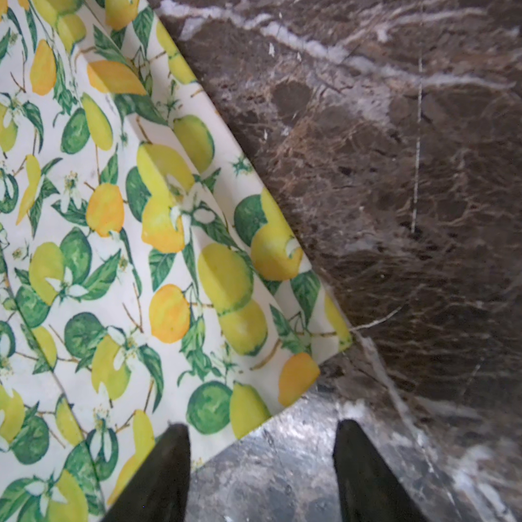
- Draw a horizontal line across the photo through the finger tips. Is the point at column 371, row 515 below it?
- Yes
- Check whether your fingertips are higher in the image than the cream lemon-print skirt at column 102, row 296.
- No
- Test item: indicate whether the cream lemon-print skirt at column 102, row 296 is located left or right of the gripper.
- Left
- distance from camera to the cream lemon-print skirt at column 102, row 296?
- 5.8 inches
